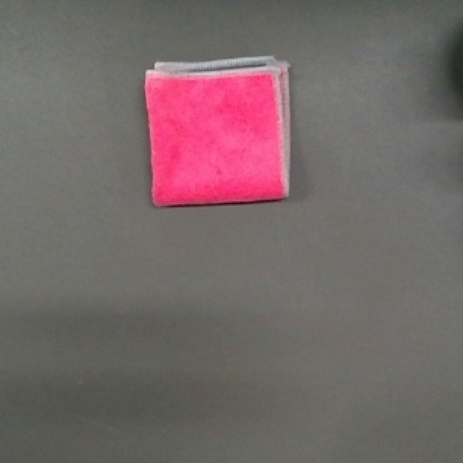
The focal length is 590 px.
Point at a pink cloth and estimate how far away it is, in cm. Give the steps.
Location: (217, 114)
Edge pixels: (216, 63), (223, 202)
Size in pixels = √((223 − 216)² + (202 − 63)²) = 139 px
Actual size ≈ 11.8 cm
Distance from the camera = focal length × actual size / size in pixels = 590 × 11.8 / 139 = 50.1 cm
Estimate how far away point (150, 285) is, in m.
0.55
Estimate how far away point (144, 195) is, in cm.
53.5
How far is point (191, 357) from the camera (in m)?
0.57
